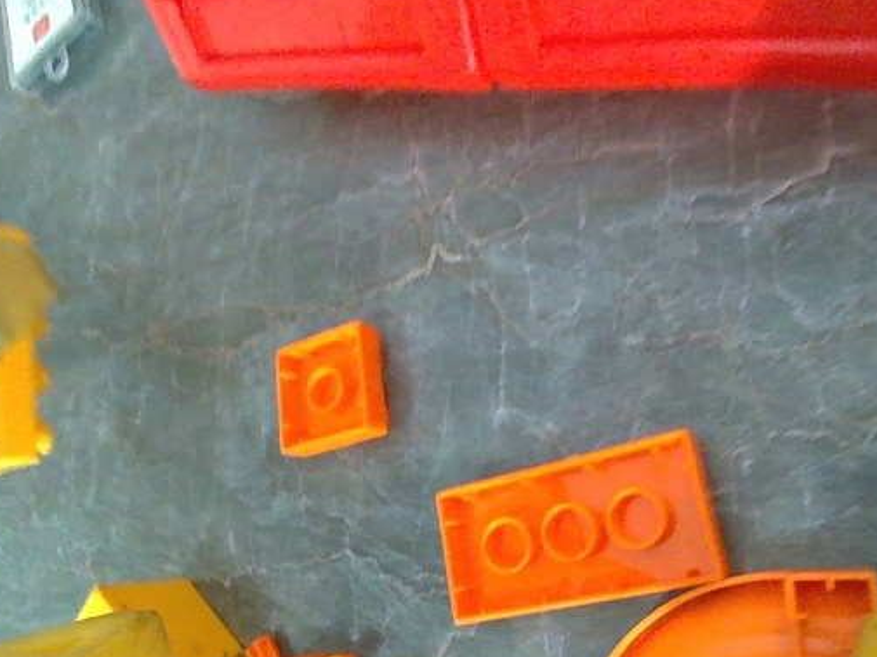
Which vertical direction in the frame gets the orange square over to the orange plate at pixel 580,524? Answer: down
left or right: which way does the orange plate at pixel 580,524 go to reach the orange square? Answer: left
